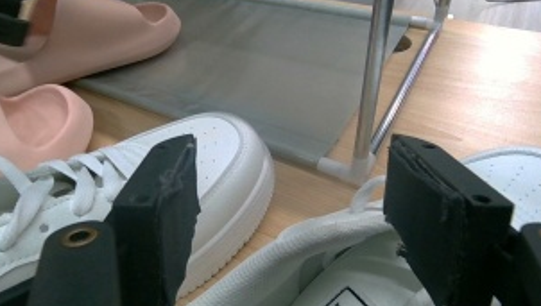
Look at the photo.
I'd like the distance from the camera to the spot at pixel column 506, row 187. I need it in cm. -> 19.4
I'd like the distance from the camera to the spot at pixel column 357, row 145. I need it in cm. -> 25.7
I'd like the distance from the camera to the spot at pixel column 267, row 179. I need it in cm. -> 25.2
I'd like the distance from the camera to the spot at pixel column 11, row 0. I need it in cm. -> 33.9
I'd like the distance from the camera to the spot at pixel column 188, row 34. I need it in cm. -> 45.8
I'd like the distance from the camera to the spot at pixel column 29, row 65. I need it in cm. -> 35.7
